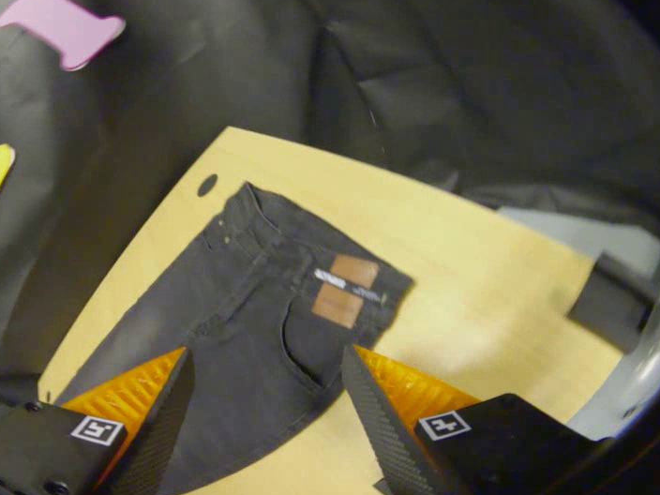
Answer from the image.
depth of the spot at pixel (43, 177) - 32.6 cm
nearer the camera, the spot at pixel (114, 22) or the spot at pixel (60, 316) - The spot at pixel (114, 22)
d(the spot at pixel (85, 115), the spot at pixel (43, 177)) - 15.3 cm
sensor-to-spot at pixel (42, 56) distance - 22.1 cm
the spot at pixel (67, 105) depth (from camera) - 31.7 cm
real distance the spot at pixel (67, 105) to the spot at pixel (42, 56) - 13.2 cm
the spot at pixel (85, 115) camera depth - 35.7 cm
the spot at pixel (20, 229) range from camera - 30.4 cm
